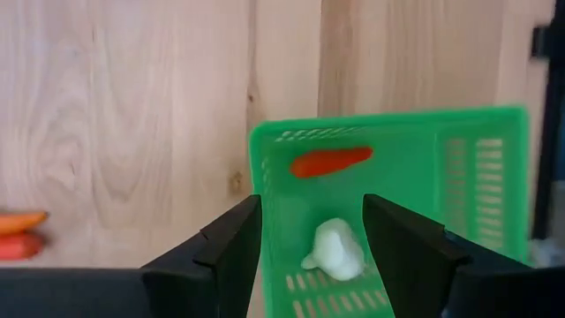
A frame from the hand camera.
Looking at the picture, what's the actual width of the orange stick at column 319, row 162? Answer: about 14 mm
Camera distance of the orange stick at column 319, row 162? Answer: about 185 mm
What size is the orange stick at column 319, row 162 along its longest edge? Answer: about 57 mm
How far into the scene is the basket at column 444, row 167, counting from the camera? Answer: about 207 mm
Kindly provide the distance between the orange stick at column 319, row 162 and the basket at column 444, row 167. Answer: about 97 mm
